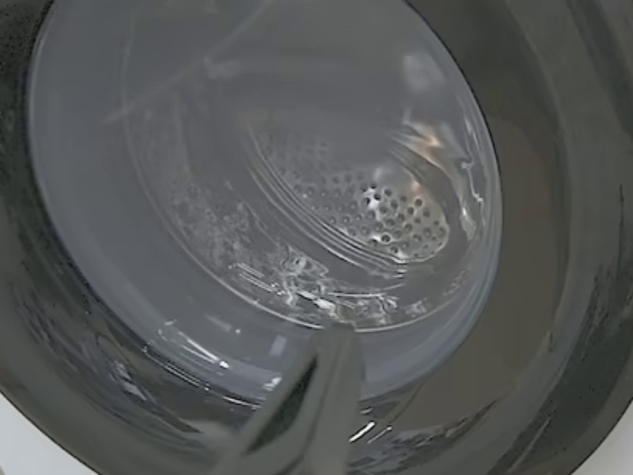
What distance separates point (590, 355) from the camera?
1.194 feet

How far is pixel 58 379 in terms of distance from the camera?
1.770 feet

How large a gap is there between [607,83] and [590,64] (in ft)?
0.037

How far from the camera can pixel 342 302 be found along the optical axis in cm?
47.4

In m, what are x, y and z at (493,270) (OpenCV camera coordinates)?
(0.091, 0.018, 0.380)

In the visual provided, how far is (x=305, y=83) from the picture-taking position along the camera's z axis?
42.5 cm

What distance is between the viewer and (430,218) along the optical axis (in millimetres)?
426

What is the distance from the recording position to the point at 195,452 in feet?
1.659

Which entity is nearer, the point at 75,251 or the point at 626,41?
the point at 626,41

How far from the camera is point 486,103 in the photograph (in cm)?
34.4

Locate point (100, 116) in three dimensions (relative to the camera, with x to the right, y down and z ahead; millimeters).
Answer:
(-120, -70, 478)

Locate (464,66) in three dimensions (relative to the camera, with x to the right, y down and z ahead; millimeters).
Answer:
(68, -78, 342)

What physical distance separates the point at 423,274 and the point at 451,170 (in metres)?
0.067

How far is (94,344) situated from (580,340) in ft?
1.044

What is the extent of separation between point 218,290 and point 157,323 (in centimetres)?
4.8

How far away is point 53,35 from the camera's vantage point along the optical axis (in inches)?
17.72

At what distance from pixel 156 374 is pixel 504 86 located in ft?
0.997

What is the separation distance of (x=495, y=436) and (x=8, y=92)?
0.334 meters

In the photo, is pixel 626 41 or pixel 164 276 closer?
pixel 626 41

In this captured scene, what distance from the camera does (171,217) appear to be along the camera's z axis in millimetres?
498
